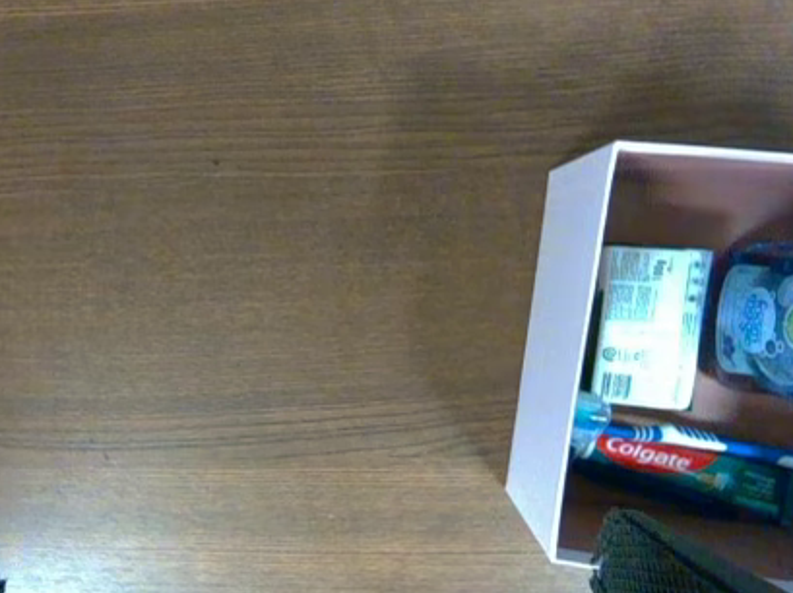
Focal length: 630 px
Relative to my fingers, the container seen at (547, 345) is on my right.
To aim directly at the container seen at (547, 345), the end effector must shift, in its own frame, down.
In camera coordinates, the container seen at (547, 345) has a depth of 32 centimetres.
